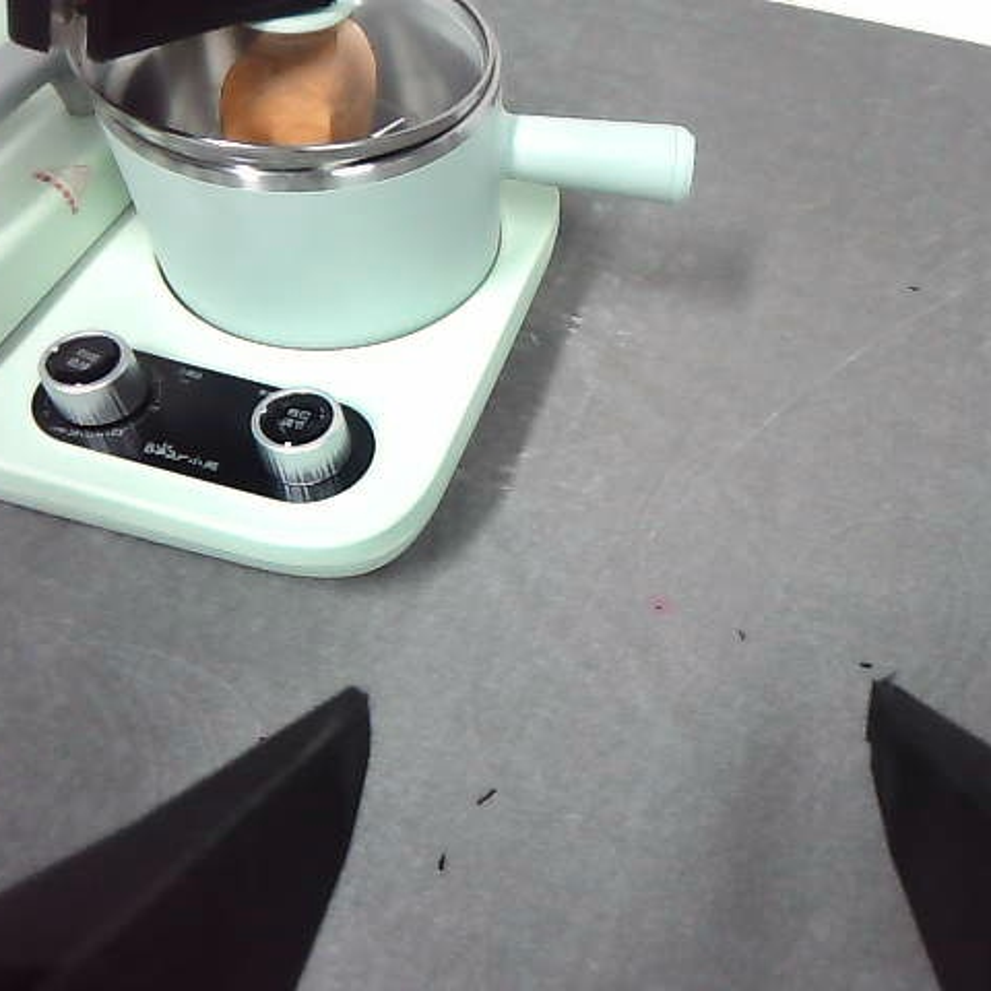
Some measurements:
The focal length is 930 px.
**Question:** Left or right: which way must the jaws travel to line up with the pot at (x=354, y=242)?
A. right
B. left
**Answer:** B.

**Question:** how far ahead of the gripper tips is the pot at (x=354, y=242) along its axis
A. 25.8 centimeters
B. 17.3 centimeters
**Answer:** A.

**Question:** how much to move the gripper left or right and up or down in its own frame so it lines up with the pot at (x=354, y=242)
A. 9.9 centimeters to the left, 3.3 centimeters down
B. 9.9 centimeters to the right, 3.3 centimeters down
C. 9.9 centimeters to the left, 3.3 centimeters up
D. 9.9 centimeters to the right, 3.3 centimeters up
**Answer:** C.

